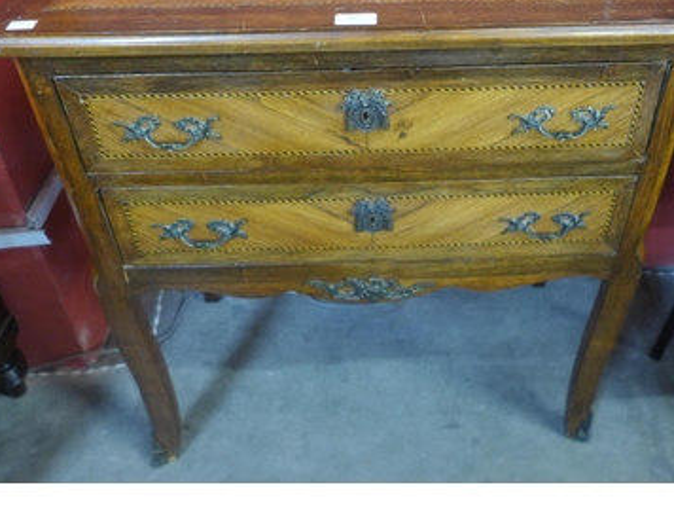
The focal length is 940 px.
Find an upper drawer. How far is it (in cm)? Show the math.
Position in the image: (358, 114)
Edges: (74, 120), (654, 108)
Size in pixels = √((654 − 74)² + (120 − 108)²) = 580 px
Actual size ≈ 63.8 cm
Depth = focal length × actual size / size in pixels = 940 × 63.8 / 580 = 103.4 cm
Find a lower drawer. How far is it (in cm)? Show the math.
Position in the image: (368, 222)
Edges: (114, 230), (625, 215)
Size in pixels = √((625 − 114)² + (230 − 215)²) = 511 px
Actual size ≈ 61.7 cm
Depth = focal length × actual size / size in pixels = 940 × 61.7 / 511 = 113.5 cm
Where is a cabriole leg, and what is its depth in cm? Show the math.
Position in the image: (599, 345)
Edges: (568, 434), (635, 258)
Size in pixels = √((635 − 568)² + (434 − 258)²) = 188 px
Actual size ≈ 26.2 cm
Depth = focal length × actual size / size in pixels = 940 × 26.2 / 188 = 131.0 cm
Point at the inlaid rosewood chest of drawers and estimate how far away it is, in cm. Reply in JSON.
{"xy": [362, 105], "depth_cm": 102.0}
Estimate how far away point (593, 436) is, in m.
1.489
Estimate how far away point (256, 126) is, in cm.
103.7
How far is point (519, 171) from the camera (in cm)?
109.3
